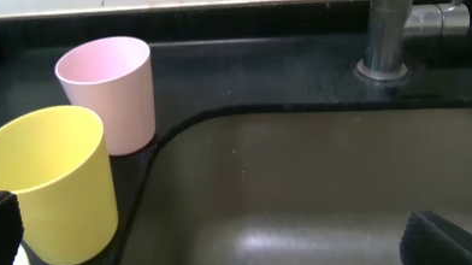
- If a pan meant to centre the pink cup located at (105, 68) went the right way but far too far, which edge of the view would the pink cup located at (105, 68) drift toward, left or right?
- Right
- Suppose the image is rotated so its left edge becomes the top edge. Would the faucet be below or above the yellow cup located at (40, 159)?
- Below
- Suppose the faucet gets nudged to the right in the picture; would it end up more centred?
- No
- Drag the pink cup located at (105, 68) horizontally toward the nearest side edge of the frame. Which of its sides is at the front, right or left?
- Left
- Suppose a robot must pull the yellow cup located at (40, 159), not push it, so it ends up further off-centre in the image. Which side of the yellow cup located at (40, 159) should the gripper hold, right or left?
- Left
